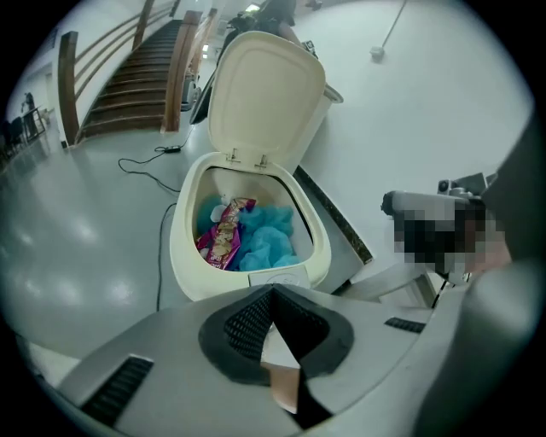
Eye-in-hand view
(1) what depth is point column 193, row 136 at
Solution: Approximately 1206 millimeters.
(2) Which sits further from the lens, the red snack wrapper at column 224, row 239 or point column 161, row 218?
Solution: Point column 161, row 218.
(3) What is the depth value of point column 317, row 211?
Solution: Approximately 1090 millimeters.
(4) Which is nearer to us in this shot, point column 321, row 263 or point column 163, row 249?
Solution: Point column 321, row 263.
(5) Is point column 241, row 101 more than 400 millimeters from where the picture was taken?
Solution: No.
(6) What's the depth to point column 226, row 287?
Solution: Approximately 106 millimeters.
